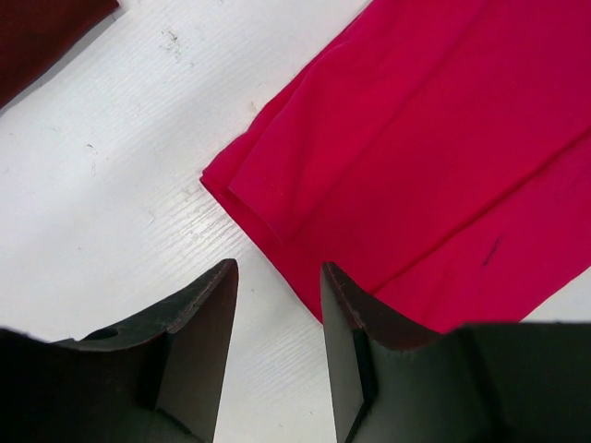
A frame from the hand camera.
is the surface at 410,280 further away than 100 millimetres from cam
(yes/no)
yes
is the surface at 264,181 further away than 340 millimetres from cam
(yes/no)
no
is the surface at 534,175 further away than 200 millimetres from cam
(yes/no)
yes
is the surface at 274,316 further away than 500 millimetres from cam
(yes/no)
no
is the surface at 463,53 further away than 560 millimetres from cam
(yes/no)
no
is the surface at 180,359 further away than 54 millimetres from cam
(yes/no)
yes
